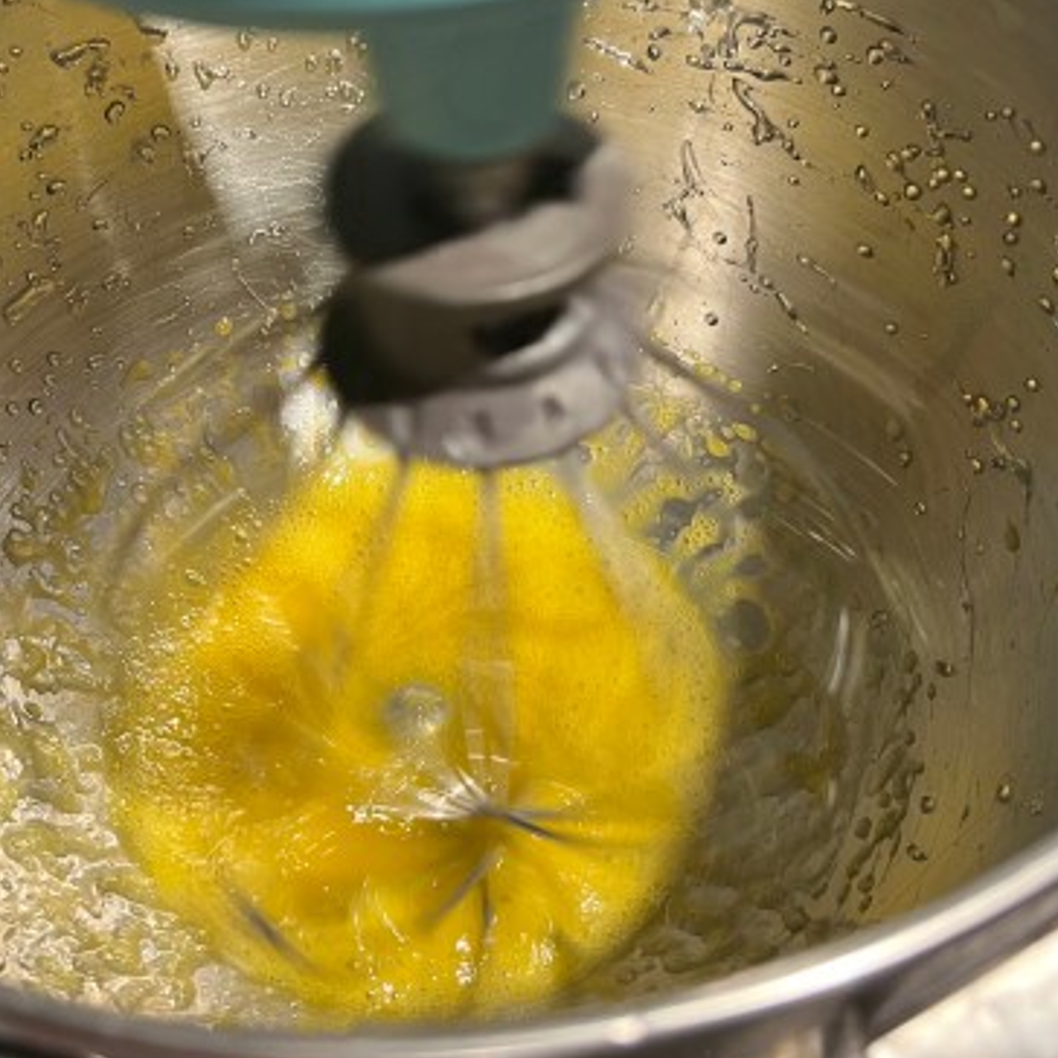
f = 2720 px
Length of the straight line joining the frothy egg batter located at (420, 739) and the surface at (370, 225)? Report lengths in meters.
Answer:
0.161 m
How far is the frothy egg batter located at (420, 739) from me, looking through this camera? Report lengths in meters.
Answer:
0.410 m
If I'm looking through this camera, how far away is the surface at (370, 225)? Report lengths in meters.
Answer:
0.265 m
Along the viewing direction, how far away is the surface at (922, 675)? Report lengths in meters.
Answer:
0.386 m
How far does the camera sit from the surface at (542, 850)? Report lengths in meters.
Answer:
0.391 m
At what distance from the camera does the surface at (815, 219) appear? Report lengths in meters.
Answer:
0.417 m
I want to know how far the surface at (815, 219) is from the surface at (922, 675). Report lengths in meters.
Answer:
0.074 m
